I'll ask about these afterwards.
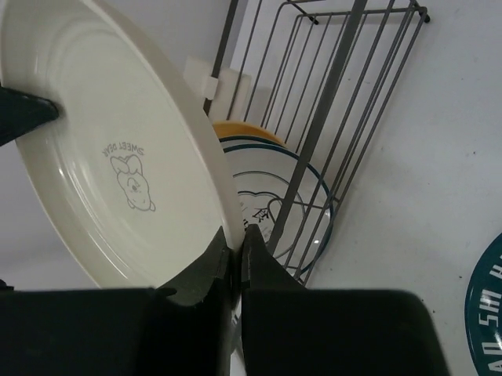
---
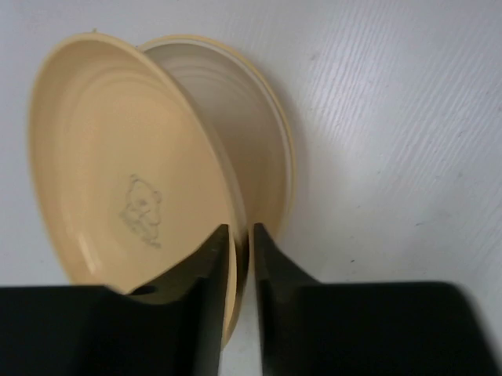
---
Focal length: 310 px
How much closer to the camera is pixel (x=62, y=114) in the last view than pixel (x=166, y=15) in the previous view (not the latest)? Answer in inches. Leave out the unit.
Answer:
18
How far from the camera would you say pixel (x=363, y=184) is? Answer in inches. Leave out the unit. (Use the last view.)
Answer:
8
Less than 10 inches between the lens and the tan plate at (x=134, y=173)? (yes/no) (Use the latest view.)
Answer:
yes
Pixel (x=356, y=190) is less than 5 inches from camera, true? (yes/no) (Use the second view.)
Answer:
no
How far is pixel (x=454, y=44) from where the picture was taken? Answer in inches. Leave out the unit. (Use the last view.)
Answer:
7
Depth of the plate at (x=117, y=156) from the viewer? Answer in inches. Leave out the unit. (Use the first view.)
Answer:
7
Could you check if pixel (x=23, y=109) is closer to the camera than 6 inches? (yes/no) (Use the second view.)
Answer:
no
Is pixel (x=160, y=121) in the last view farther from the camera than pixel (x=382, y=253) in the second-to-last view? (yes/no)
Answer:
no
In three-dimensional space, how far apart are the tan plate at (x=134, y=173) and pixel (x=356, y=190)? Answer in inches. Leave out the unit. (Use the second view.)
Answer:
6
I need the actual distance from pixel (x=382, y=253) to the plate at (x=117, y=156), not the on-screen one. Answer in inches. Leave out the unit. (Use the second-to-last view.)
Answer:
10
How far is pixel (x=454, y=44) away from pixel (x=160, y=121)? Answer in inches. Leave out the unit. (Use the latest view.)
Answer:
7
